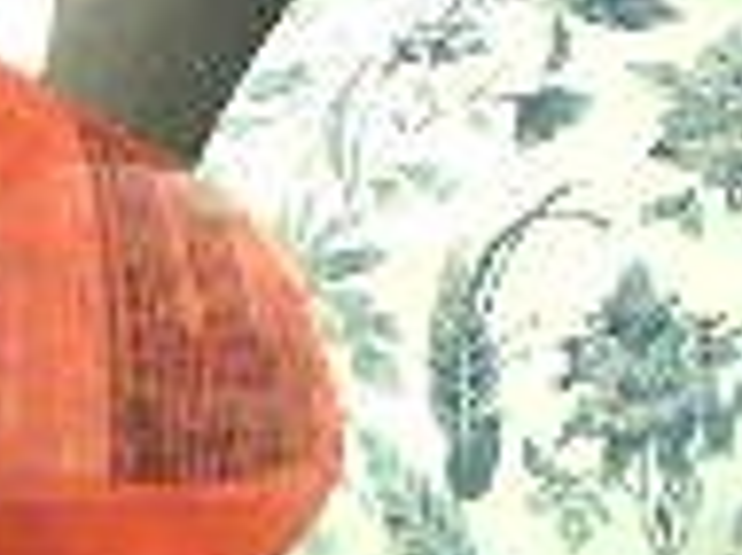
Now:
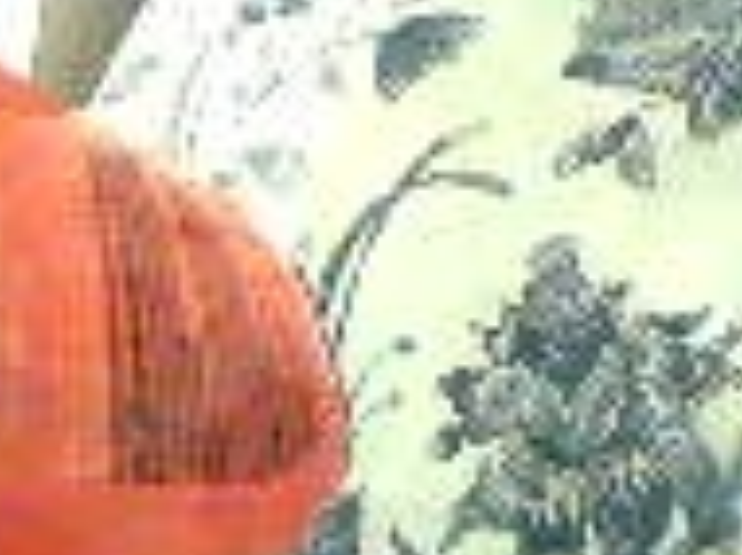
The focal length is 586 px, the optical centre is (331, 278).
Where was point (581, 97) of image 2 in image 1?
[660, 172]
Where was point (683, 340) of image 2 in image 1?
[708, 331]
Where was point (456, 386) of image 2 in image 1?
[569, 347]
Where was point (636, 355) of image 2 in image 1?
[681, 337]
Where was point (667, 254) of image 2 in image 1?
[704, 279]
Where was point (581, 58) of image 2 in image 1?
[661, 144]
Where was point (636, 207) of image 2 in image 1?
[689, 249]
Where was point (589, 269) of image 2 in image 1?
[657, 283]
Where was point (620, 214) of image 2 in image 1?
[679, 252]
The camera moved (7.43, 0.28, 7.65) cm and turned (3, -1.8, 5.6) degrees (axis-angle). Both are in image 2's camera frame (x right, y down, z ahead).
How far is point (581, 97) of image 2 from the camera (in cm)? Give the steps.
Match in image 1: (660, 172)
Lens distortion: too large to triangulate
Depth by eye ~ 15.1 cm
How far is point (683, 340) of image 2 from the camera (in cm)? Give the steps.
Match in image 1: (708, 331)
Lens distortion: too large to triangulate
Depth by eye ~ 11.9 cm
